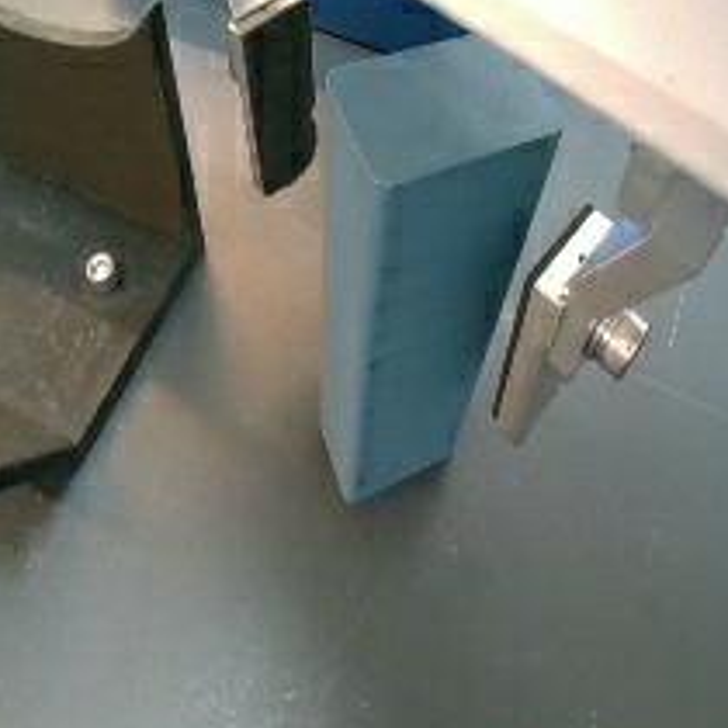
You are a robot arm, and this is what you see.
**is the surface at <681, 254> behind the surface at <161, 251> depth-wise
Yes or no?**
No

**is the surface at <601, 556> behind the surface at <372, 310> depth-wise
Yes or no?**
Yes

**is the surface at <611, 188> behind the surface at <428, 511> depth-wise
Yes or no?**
Yes

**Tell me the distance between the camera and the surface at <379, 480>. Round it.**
7 inches

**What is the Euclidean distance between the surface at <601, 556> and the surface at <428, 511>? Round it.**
2 inches

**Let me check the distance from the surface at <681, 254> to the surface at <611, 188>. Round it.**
7 inches

